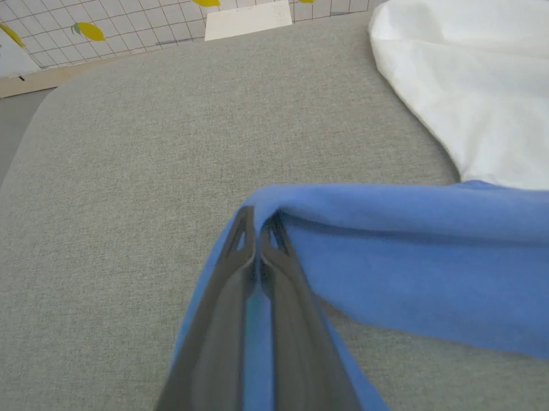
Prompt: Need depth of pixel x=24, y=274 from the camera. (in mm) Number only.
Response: 193

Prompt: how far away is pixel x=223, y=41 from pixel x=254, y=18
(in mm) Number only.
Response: 473

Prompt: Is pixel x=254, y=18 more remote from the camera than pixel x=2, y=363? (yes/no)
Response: Yes

